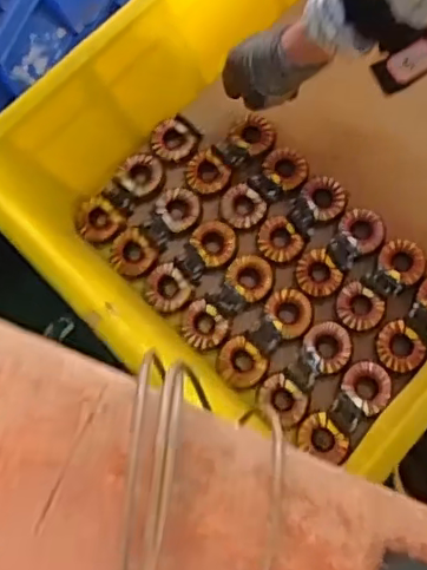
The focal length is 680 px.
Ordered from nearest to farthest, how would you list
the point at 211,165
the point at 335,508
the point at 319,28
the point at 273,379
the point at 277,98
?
the point at 335,508
the point at 319,28
the point at 277,98
the point at 273,379
the point at 211,165

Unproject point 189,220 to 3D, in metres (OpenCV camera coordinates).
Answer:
(-0.023, -0.069, 0.707)

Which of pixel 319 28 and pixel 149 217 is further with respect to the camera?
pixel 149 217

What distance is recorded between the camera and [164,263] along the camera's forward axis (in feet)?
2.328

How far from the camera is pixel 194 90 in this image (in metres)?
0.730

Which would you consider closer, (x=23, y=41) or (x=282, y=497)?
(x=282, y=497)

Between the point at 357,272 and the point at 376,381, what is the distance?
0.105 meters

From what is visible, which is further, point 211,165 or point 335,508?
point 211,165

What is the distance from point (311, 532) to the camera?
239mm

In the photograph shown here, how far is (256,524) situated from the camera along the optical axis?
243mm

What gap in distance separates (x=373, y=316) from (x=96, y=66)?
347 millimetres

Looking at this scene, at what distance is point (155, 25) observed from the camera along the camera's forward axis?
2.000ft

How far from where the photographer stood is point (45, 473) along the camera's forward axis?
0.260m

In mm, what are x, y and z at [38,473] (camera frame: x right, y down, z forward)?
(-57, 61, 261)

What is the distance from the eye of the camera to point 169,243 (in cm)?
71.8

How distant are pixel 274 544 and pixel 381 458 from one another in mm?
264

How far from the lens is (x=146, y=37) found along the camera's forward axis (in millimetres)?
613

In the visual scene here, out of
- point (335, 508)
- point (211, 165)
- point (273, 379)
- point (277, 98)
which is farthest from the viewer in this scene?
point (211, 165)

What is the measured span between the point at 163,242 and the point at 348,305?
7.88 inches

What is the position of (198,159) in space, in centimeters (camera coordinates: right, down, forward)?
(-1.6, -13.5, 72.7)

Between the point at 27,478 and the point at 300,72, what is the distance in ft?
1.225

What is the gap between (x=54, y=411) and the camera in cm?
26.4

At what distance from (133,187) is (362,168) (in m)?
0.243
